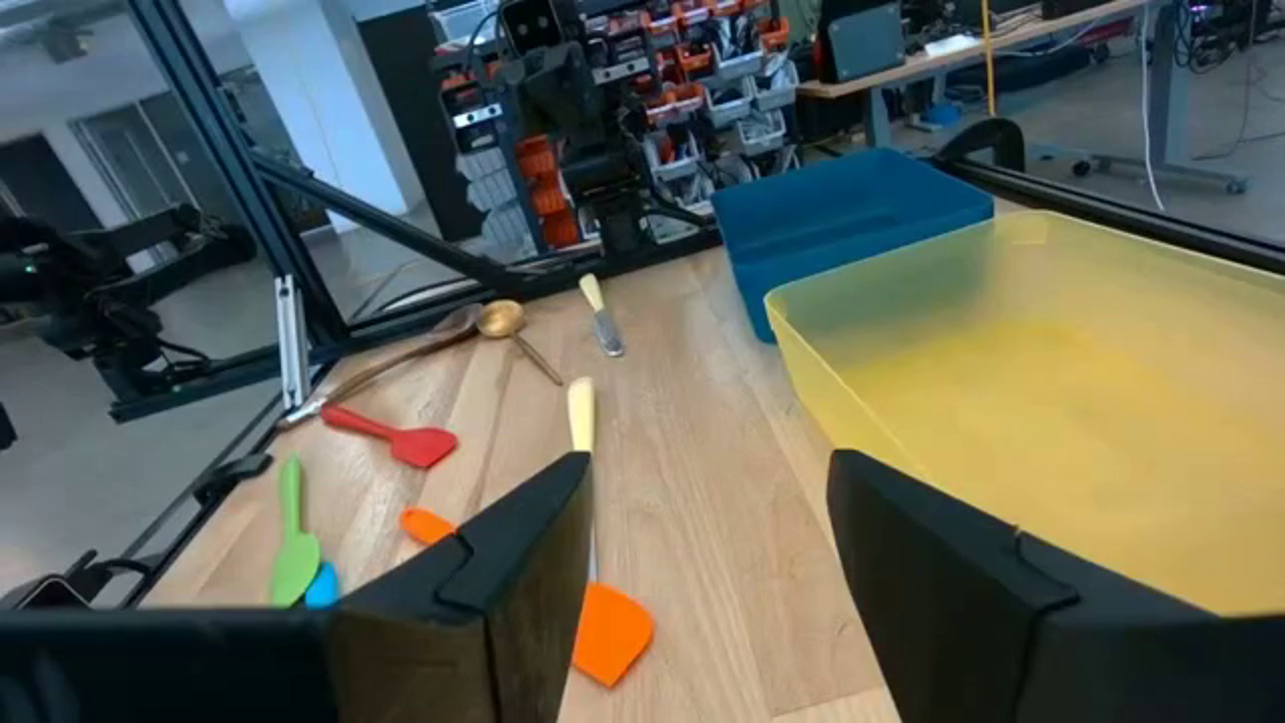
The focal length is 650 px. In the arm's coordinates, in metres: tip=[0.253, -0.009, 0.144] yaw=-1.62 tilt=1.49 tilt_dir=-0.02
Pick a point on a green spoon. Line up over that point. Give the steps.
Green spoon: at (296, 563)
Spot straight below the gripper: below the image
Gap right in the image ≈ -0.277 m
Gap up in the image ≈ 0.212 m
Image right, in the arm's axes = (cos(yaw), sin(yaw)) = (cos(-1.62), sin(-1.62)) = (-0.049, -0.999)
Image up, in the arm's axes = (-sin(yaw), cos(yaw)) = (0.999, -0.049)
Move = gap right × image right + gap up × image up = -0.277 × (-0.049, -0.999) + 0.212 × (0.999, -0.049) = (0.225, 0.266) m
New position = tip + move = (0.253, -0.009) + (0.225, 0.266) = (0.478, 0.257) m
Distance to move = √(0.225² + 0.266²) = 0.348 m
Lined up before the move (within 0.02 m)? 0.348 ≥ 0.02, so no
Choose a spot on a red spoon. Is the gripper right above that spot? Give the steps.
Red spoon: at (422, 444)
Spot straight below the gripper: below the image
Gap right in the image ≈ -0.232 m
Gap up in the image ≈ 0.329 m
Image right, in the arm's axes = (cos(yaw), sin(yaw)) = (cos(-1.62), sin(-1.62)) = (-0.049, -0.999)
Image up, in the arm's axes = (-sin(yaw), cos(yaw)) = (0.999, -0.049)
Move = gap right × image right + gap up × image up = -0.232 × (-0.049, -0.999) + 0.329 × (0.999, -0.049) = (0.340, 0.216) m
New position = tip + move = (0.253, -0.009) + (0.340, 0.216) = (0.593, 0.207) m
Distance to move = √(0.340² + 0.216²) = 0.403 m
Lined up (within 0.02 m)? 0.403 ≥ 0.02, so no
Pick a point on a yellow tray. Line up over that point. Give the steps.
Yellow tray: at (1037, 358)
Spot straight below the gripper: below the image
Gap right in the image ≈ 0.185 m
Gap up in the image ≈ 0.256 m
Image right, in the arm's axes = (cos(yaw), sin(yaw)) = (cos(-1.62), sin(-1.62)) = (-0.049, -0.999)
Image up, in the arm's axes = (-sin(yaw), cos(yaw)) = (0.999, -0.049)
Move = gap right × image right + gap up × image up = 0.185 × (-0.049, -0.999) + 0.256 × (0.999, -0.049) = (0.247, -0.197) m
New position = tip + move = (0.253, -0.009) + (0.247, -0.197) = (0.500, -0.206) m
Distance to move = √(0.247² + (-0.197)²) = 0.316 m
Lined up before the move (within 0.02 m)? 0.316 ≥ 0.02, so no
